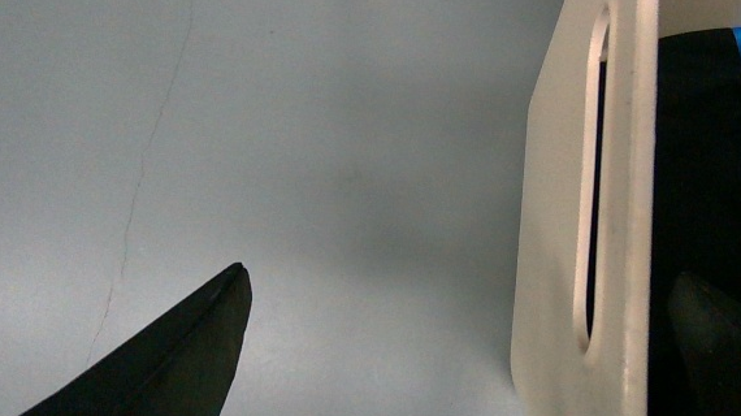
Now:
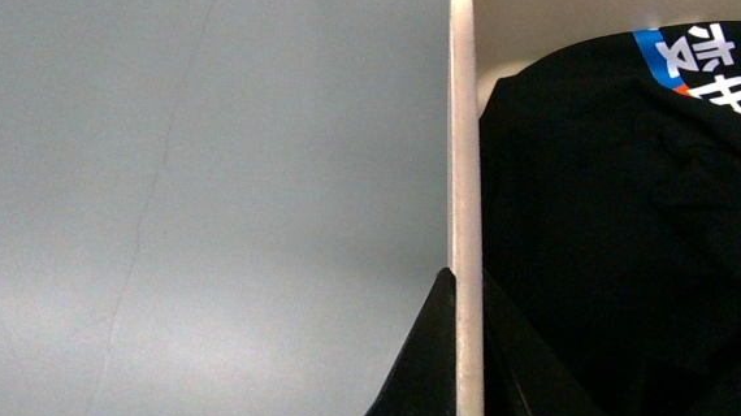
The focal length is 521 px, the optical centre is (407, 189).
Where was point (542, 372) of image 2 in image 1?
on the gripper
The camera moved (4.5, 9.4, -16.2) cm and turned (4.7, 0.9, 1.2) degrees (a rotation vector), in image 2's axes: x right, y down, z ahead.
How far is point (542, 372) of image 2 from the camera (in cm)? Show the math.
In image 1: it moves with the camera, so can't triangulate
Estimated depth ≈ 6.9 cm
